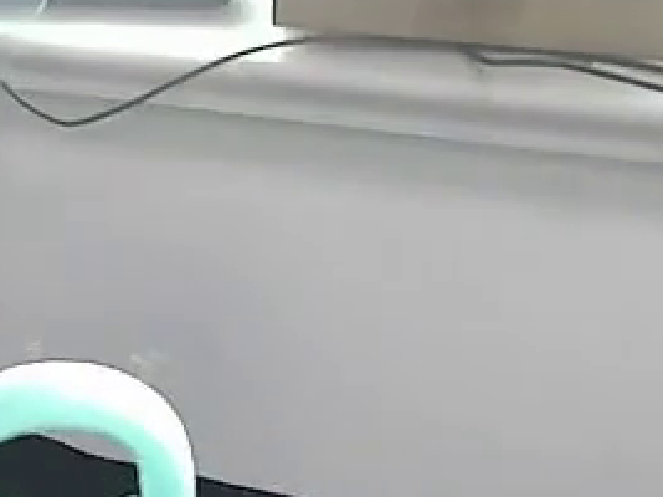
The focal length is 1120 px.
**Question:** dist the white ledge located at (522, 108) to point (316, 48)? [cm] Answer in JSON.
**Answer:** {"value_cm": 9.1}

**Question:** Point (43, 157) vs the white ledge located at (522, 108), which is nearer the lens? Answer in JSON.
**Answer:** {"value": "white ledge located at (522, 108)"}

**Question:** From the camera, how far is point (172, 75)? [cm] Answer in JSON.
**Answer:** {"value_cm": 49.1}

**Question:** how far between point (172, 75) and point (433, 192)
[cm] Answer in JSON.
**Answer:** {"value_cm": 12.6}

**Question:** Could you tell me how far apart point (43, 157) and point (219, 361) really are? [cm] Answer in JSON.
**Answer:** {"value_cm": 14.1}

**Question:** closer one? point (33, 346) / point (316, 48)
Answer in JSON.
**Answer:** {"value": "point (316, 48)"}

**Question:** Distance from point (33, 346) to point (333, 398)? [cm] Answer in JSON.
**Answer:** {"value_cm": 17.9}

